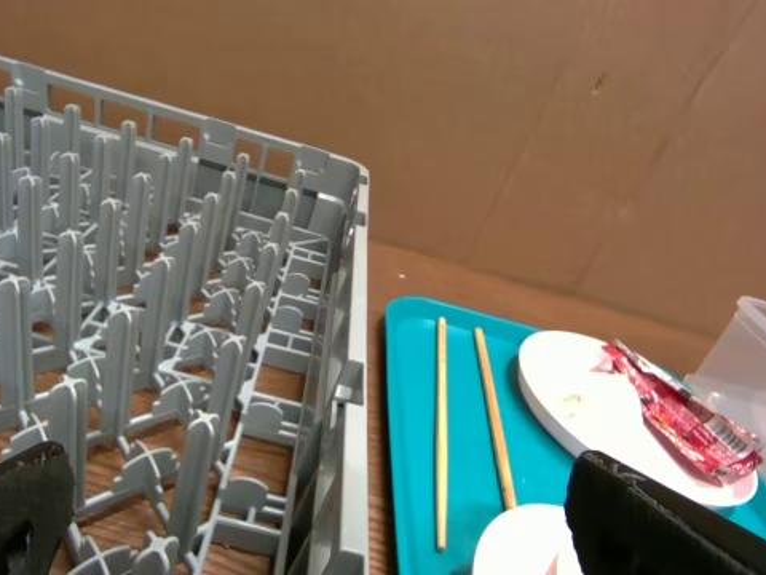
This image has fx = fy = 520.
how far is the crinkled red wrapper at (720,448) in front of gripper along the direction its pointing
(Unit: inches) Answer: approx. 9.2in
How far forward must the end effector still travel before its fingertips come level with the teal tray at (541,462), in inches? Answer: approx. 7.8in
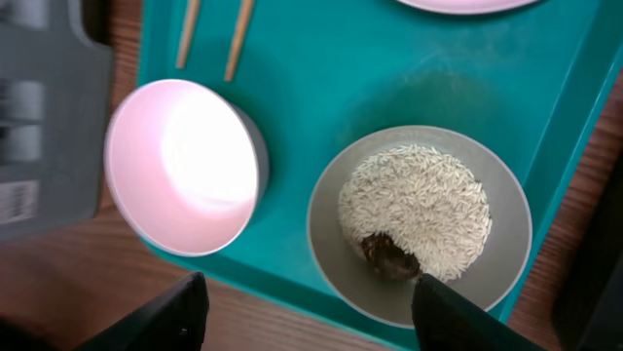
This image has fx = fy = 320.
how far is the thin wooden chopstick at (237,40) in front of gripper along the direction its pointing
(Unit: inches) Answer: approx. 6.9in
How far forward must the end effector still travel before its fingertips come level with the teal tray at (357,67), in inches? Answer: approx. 6.0in
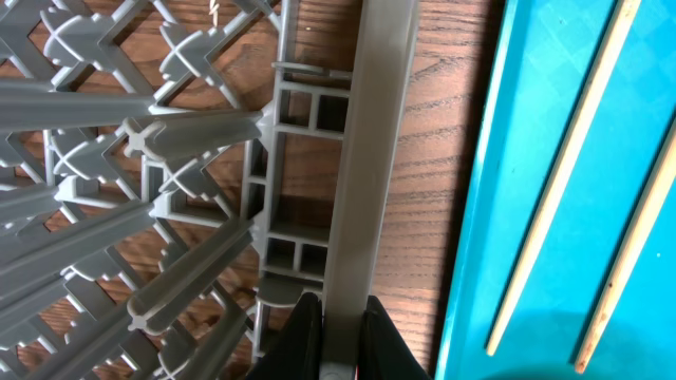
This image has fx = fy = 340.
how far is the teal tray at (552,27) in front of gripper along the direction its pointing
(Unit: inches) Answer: approx. 3.7in
